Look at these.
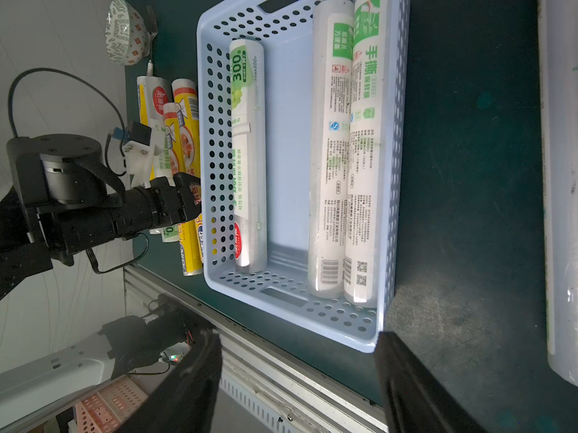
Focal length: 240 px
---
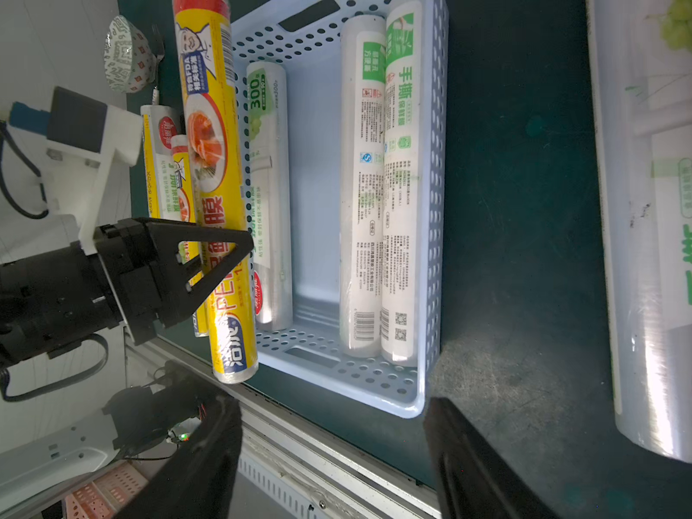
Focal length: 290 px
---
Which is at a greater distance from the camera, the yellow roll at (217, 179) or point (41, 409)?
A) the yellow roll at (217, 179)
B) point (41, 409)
B
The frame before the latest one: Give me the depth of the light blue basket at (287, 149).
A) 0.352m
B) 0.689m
A
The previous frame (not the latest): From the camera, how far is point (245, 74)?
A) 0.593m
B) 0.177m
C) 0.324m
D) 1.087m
C
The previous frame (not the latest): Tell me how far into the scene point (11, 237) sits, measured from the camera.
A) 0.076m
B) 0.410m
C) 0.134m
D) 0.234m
D
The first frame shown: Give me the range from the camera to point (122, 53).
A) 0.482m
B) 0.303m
A
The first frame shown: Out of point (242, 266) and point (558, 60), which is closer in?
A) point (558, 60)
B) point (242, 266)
A
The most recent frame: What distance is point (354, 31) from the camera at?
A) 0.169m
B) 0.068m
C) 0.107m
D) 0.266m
D
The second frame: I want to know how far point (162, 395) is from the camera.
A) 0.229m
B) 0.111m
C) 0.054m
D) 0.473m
D
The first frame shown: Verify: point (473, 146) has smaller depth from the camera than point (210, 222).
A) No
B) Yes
B
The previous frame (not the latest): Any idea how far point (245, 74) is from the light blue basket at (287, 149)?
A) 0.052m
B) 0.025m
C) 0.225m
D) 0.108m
D
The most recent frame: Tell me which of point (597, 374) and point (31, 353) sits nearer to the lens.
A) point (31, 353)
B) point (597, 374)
A
